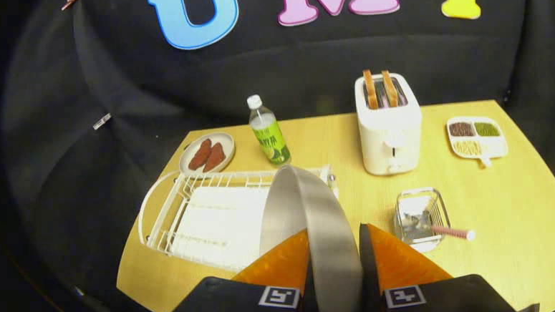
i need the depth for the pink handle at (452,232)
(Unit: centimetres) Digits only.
22.9
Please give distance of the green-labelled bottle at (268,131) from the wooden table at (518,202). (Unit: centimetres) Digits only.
55.0
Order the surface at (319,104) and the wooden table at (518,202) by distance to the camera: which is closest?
wooden table at (518,202)
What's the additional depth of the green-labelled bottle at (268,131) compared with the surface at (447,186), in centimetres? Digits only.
13.1
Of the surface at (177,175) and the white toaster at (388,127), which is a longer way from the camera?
surface at (177,175)
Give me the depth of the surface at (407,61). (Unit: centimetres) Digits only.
58.1
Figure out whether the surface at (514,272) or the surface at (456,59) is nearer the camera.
surface at (514,272)
